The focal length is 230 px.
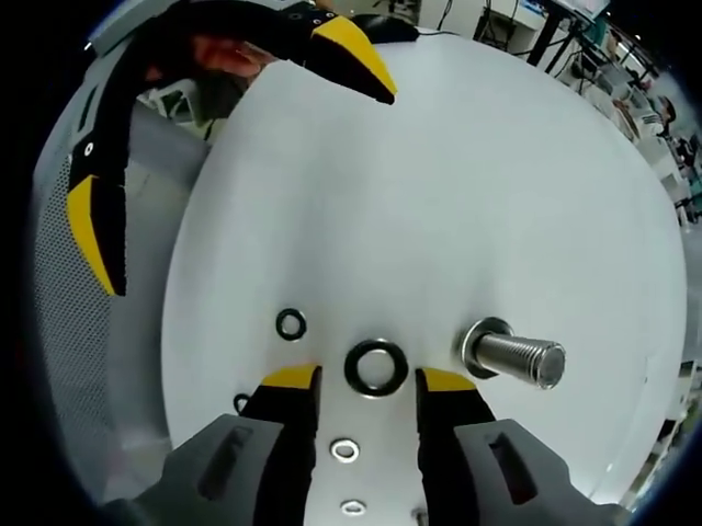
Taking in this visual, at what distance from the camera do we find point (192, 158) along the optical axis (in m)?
0.149

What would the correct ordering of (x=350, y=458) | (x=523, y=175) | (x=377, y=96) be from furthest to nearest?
(x=523, y=175) → (x=350, y=458) → (x=377, y=96)

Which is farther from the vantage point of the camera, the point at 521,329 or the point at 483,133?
the point at 483,133

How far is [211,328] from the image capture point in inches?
5.13

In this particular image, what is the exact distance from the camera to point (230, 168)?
0.152m

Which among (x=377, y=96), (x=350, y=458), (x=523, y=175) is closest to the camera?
(x=377, y=96)

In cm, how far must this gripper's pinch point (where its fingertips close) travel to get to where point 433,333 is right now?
4.6

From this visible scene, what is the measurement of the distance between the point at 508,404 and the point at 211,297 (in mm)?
216

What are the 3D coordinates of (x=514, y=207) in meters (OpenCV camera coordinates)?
(0.115, -0.045, 0.139)

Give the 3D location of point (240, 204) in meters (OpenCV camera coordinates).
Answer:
(-0.083, -0.045, 0.145)

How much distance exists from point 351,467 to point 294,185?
0.193 metres

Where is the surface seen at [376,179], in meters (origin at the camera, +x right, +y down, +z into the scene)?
(0.012, -0.058, 0.144)

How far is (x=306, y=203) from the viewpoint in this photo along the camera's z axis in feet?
0.469

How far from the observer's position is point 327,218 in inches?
5.53

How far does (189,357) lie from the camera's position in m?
0.127

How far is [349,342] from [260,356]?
0.185 feet

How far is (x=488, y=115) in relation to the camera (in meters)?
0.156

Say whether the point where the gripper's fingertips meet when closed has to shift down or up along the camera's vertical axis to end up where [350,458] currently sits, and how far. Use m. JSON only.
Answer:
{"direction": "down", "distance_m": 0.060}

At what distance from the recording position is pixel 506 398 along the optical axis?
0.115 metres

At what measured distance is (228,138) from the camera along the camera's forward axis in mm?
158

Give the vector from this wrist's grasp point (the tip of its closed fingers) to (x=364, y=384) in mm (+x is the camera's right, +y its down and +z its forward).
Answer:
(-1, 5, -4)

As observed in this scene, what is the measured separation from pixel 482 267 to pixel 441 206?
47mm

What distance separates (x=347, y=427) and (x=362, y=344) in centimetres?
5.5

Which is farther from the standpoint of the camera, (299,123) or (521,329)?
(299,123)

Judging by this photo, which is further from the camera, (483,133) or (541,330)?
(483,133)

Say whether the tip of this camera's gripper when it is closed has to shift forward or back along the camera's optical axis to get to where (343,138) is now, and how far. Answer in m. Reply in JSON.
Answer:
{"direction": "forward", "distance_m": 0.026}

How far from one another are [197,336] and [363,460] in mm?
139
